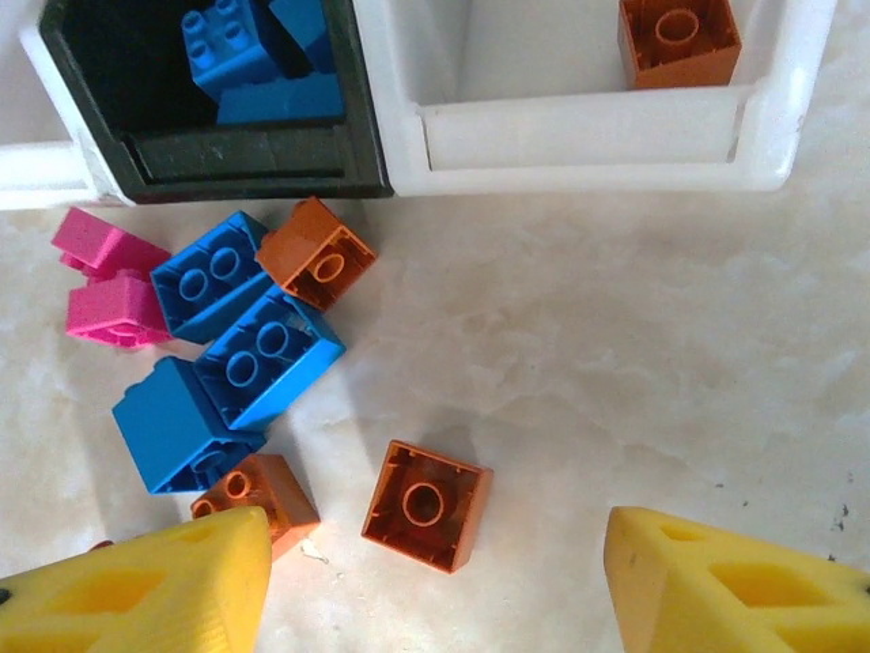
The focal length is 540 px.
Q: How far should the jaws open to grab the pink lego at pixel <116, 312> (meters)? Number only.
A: 0.036
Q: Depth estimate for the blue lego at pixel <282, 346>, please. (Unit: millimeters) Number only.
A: 203
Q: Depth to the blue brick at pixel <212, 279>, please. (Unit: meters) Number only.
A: 0.212
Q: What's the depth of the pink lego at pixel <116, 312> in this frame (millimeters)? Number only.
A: 208
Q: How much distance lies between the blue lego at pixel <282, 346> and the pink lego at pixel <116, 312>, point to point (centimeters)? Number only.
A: 6.8
